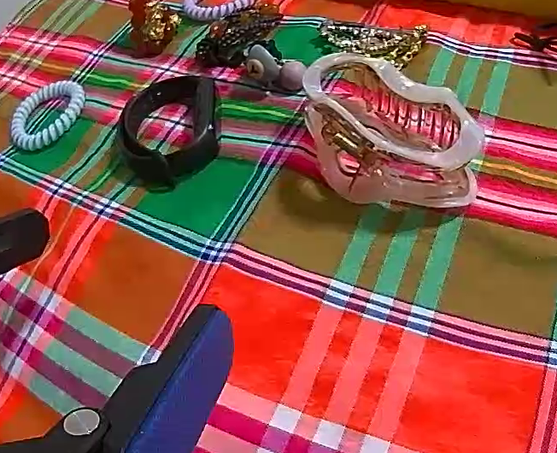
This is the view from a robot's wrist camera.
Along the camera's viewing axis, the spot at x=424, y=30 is 26.2 cm out.
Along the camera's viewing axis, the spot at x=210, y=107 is 24.8 cm out.
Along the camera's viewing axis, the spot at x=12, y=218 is 17.0 cm out.
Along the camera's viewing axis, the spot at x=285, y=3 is 32.0 cm out.
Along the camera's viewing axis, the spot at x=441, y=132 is 19.7 cm out.
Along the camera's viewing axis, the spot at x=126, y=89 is 29.7 cm out.
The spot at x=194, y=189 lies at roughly 23.8 cm from the camera.
